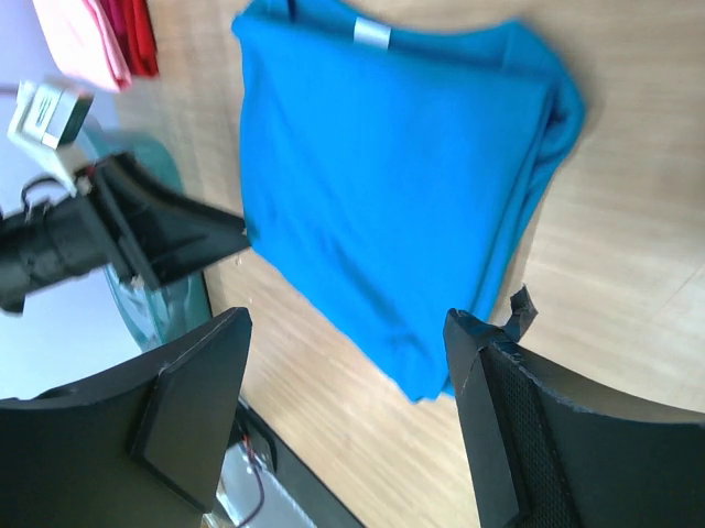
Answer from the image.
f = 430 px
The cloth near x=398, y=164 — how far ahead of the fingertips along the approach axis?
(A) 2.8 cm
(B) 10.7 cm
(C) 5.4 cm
B
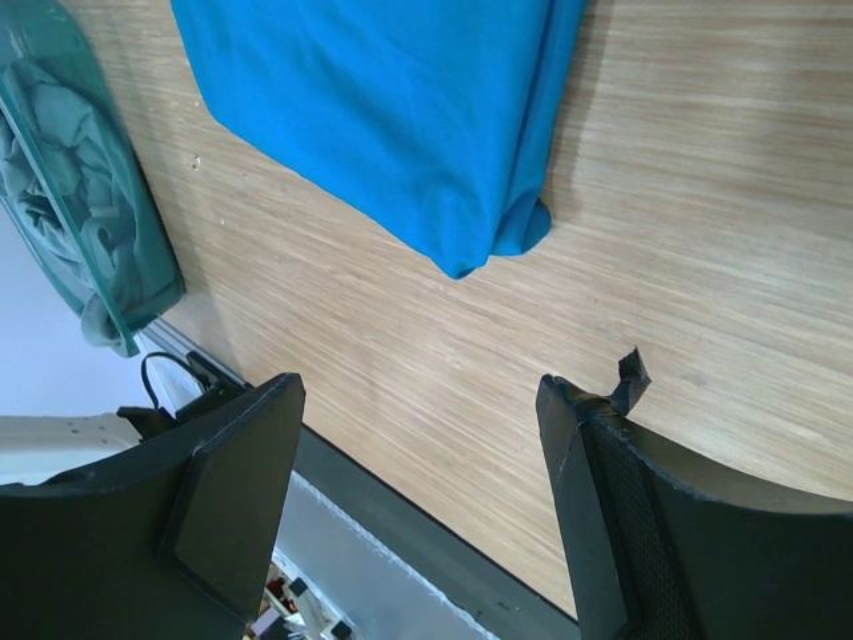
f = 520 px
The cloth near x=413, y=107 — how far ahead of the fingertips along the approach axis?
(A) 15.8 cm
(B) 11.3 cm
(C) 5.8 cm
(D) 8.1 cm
B
